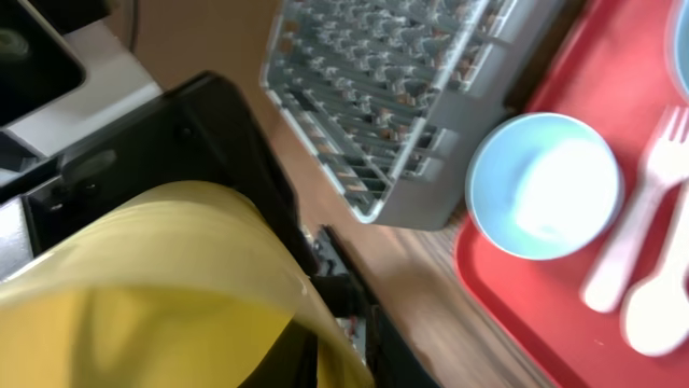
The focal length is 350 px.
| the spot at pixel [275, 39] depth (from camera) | 663 millimetres |
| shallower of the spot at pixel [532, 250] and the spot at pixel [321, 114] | the spot at pixel [532, 250] |
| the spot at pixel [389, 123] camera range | 495 millimetres |
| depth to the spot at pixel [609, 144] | 279 millimetres |
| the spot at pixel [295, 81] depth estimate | 658 millimetres |
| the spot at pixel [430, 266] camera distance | 434 millimetres |
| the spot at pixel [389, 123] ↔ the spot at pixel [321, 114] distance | 150 millimetres |
